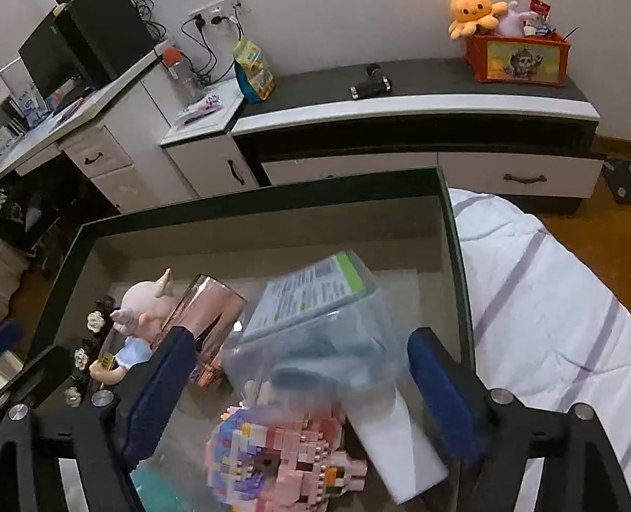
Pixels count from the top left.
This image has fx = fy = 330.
Question: Is the white flat box at [401, 445] less than 4.8 centimetres from the camera? Answer yes or no.
Answer: No

Question: How far from the camera would you say the spot at [81, 166] is? Reply in plain English.
Answer: About 97.4 centimetres.

Question: Determine whether the spot at [511, 302] is positioned at a distance of less than 10 centimetres from the camera. Answer yes or no.
Answer: No

Question: ok so the spot at [196, 47] and the spot at [73, 12], which one is further away from the camera in this shot
Reply in plain English.
Answer: That would be the spot at [196, 47].

Question: Which of the spot at [492, 457] or the spot at [270, 106] is the shorter distance from the camera? Reply in plain English.
Answer: The spot at [492, 457] is nearer.

Question: Estimate the camera's range to the spot at [364, 65]. Reply in plain English.
Answer: Looks like 103.4 centimetres.

Question: how far between the white flat box at [401, 445] and the spot at [73, 12]
Reply in plain English.
Answer: It comes to 132.1 centimetres.

